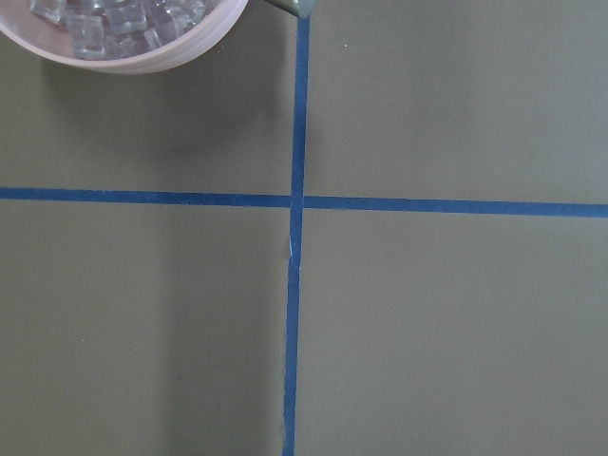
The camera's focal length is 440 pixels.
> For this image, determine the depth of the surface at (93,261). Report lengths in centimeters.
37.3
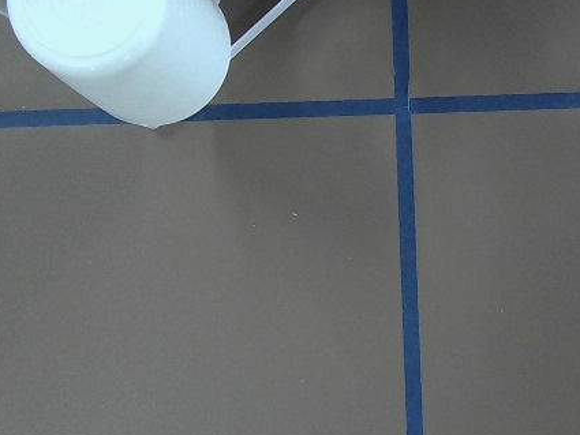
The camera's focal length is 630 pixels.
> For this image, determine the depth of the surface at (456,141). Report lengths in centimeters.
37.2
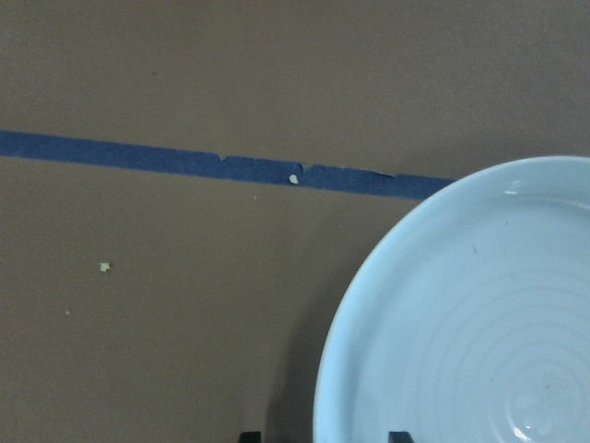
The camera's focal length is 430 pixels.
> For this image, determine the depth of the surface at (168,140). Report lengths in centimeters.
16.4
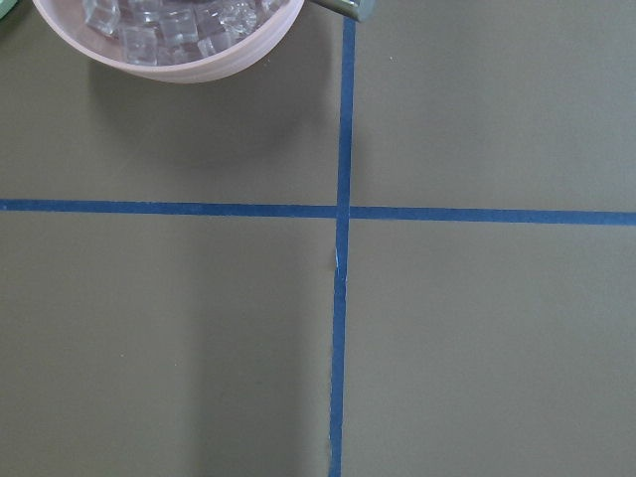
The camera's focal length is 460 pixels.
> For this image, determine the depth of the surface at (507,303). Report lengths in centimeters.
36.0
